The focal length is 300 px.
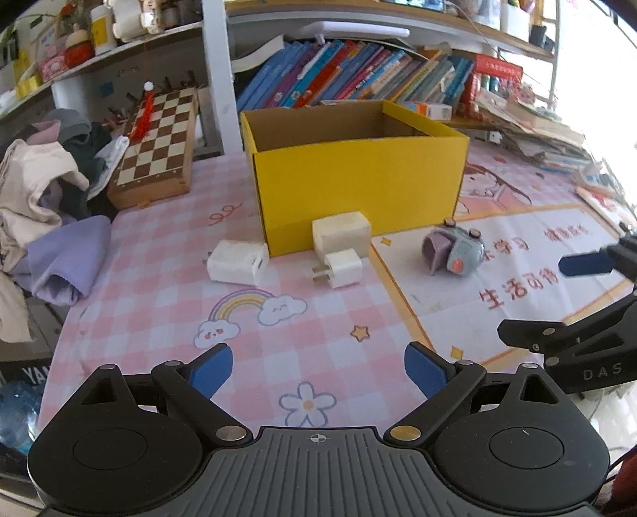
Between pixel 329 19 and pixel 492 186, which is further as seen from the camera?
pixel 329 19

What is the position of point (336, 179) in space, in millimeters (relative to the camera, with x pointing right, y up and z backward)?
(16, 90, -272)

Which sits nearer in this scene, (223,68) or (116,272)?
(116,272)

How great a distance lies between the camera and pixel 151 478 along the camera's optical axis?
0.04 m

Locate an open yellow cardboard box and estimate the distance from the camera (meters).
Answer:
(358, 175), 0.276 meters

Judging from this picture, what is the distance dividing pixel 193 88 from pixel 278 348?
0.57 metres

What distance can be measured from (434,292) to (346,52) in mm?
592

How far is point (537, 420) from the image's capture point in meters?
0.05

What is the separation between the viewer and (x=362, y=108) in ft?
1.40

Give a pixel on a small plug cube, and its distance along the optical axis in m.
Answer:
[342,269], 0.267 m

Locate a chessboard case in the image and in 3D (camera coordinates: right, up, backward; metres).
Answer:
(159, 147), at (-0.276, 0.219, -0.426)

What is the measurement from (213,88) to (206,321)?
46.6cm

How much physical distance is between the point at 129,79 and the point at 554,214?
107.9cm

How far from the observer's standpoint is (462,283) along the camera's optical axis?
27.8 centimetres

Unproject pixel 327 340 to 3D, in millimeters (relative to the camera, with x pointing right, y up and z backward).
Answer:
(6, -54, -239)

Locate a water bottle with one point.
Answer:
[16,414]

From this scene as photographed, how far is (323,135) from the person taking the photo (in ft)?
1.44

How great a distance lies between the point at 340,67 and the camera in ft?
1.84

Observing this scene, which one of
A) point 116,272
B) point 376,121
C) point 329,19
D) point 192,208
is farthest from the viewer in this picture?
point 329,19

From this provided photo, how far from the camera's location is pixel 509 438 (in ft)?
0.16

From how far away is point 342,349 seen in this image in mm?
232

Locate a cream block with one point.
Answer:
(341, 235)
